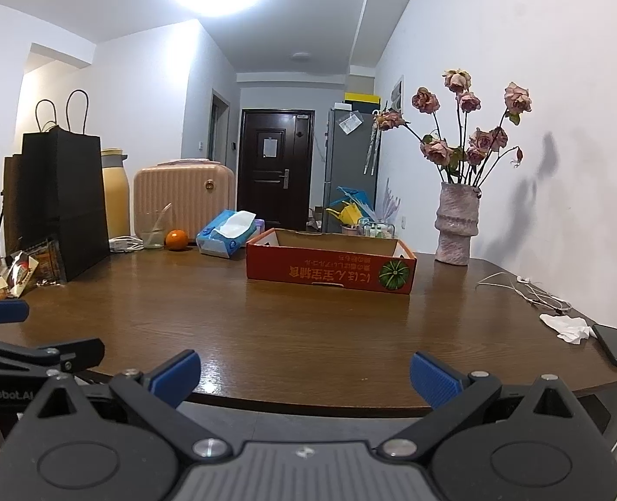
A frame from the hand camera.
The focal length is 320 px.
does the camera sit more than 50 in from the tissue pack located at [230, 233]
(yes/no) no
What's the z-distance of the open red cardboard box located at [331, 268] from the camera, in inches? About 23.7 in from the camera.
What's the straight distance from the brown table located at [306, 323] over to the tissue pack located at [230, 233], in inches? The distance is about 16.1 in.
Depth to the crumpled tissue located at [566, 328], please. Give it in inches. Roughly 16.8 in from the viewpoint.
